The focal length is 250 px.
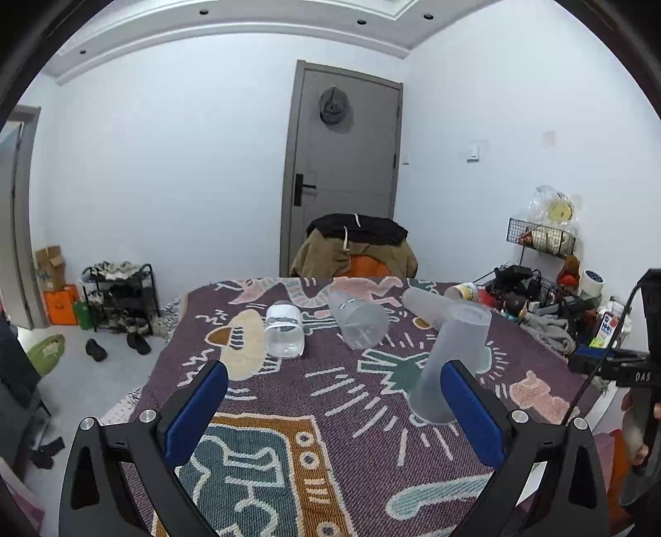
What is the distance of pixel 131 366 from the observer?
1.19 meters

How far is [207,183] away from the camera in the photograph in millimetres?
1530

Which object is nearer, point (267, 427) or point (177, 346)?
point (267, 427)

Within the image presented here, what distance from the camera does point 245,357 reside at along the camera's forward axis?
380 millimetres

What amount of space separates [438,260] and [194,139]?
6.073 ft

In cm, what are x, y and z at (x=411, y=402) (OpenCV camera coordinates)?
(10.8, 15.8, 31.1)

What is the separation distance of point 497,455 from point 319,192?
1.88m

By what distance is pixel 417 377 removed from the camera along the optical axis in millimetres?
371

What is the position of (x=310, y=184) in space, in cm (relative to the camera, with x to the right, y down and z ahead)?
(-15.8, -74.3, 173.2)

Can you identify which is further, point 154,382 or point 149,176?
point 149,176

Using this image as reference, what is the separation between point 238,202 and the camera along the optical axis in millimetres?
1647

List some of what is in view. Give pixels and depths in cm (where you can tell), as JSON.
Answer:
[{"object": "draped chair", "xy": [355, 251], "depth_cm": 126.8}, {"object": "clear jar", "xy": [285, 330]}]

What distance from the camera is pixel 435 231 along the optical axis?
4.886 feet

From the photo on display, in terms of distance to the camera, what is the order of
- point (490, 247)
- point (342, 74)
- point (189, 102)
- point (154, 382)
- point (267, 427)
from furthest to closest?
point (342, 74), point (189, 102), point (490, 247), point (154, 382), point (267, 427)

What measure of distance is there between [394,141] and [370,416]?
2.04m

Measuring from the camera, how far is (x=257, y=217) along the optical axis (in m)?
1.72

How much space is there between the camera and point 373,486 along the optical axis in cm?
19.6

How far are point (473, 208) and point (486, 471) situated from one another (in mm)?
1271
